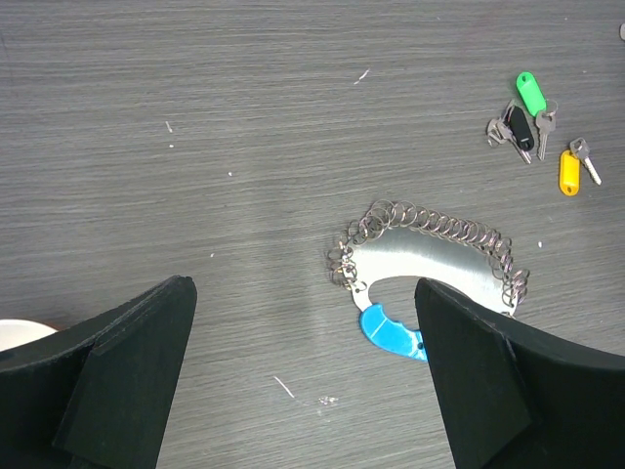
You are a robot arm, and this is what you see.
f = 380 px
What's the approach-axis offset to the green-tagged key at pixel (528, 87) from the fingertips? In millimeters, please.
approximately 280 millimeters

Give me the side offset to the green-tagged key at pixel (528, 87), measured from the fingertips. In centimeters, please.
right 22.5 centimeters

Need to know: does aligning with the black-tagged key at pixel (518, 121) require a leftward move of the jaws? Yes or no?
no

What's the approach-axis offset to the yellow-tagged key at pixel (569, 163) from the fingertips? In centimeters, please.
approximately 22.2 centimeters

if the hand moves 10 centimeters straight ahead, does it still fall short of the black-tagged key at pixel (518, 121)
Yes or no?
yes

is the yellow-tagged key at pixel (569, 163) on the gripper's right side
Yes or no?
yes

